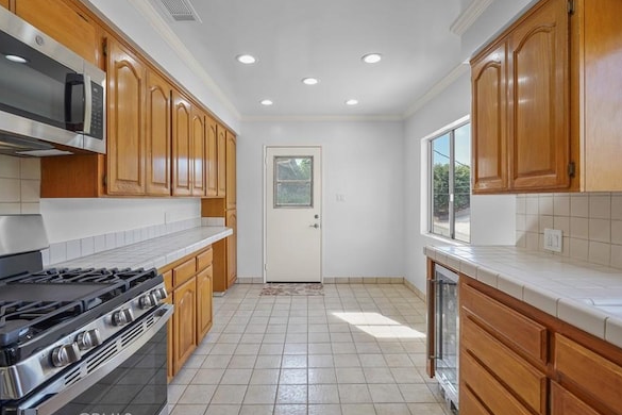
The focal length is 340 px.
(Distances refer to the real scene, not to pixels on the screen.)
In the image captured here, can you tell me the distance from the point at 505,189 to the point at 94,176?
219cm

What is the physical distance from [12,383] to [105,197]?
1116 mm

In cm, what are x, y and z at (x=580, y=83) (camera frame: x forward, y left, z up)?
(134, -107, 49)

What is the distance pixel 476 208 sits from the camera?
285 cm

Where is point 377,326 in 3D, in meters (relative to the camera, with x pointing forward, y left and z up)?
(3.35, -0.66, -1.17)

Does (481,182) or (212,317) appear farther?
(212,317)

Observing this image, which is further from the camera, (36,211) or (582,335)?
(36,211)

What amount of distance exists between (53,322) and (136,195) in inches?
45.4

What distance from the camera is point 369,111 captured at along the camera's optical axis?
4578 mm

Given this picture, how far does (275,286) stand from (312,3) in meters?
3.68

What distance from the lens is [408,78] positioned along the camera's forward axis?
3292 mm

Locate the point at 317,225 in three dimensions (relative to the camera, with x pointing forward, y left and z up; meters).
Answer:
(4.91, -0.09, -0.25)

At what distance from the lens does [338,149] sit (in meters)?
4.88

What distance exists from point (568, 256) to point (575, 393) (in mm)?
1016

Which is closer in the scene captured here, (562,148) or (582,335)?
(582,335)

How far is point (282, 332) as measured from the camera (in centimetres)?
318

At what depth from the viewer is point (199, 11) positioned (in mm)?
2054

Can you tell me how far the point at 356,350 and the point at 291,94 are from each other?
273cm

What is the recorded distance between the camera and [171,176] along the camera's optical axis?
8.45 feet

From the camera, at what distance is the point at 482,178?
212 cm

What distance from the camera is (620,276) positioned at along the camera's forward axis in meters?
1.40

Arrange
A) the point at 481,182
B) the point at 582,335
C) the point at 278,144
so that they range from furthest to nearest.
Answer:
the point at 278,144
the point at 481,182
the point at 582,335

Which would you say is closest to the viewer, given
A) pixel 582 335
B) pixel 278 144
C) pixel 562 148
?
pixel 582 335
